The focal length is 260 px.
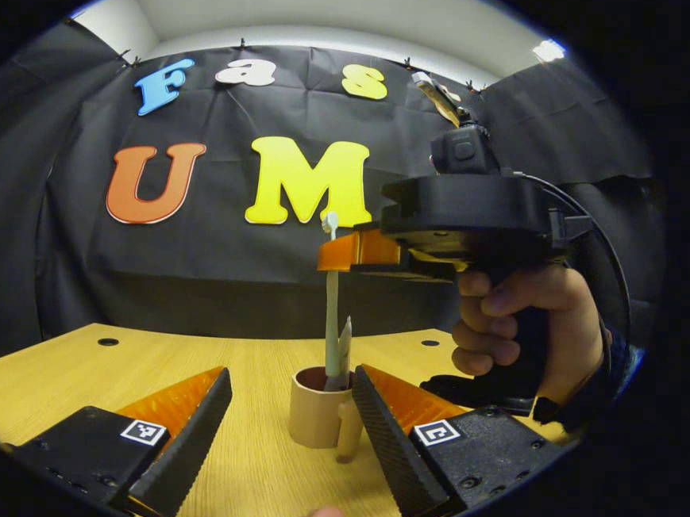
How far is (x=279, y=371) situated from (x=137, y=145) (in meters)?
0.788

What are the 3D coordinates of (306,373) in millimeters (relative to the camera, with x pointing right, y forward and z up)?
(-37, 242, -138)

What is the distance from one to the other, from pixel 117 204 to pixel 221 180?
0.311m

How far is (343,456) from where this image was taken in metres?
0.183

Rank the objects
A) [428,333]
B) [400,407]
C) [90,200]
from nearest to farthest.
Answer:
[400,407] < [90,200] < [428,333]

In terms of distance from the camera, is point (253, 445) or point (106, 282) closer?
point (253, 445)

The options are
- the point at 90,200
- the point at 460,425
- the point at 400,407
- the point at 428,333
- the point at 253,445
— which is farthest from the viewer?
the point at 428,333

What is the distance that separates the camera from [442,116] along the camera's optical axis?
90.3cm

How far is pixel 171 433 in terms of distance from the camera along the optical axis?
0.055 metres

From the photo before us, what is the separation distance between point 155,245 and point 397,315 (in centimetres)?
71.1

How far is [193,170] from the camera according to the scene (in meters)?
0.551

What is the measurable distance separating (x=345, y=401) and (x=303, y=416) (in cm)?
4.7

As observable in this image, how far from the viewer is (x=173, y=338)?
454 millimetres

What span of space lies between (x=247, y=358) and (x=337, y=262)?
1.264ft

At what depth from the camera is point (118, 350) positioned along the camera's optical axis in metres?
0.305

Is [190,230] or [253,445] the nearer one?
[253,445]

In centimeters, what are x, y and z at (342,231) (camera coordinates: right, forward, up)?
(-0.5, 66.5, 8.2)

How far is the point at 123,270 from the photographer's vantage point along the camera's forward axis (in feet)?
1.498

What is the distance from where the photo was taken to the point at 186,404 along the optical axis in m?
0.079

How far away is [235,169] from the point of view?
593mm

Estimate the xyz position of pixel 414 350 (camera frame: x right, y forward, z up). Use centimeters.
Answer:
(17.4, 55.9, -24.6)

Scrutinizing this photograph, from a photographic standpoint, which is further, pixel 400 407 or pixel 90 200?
pixel 90 200

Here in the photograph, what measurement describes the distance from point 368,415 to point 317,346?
1.608 ft
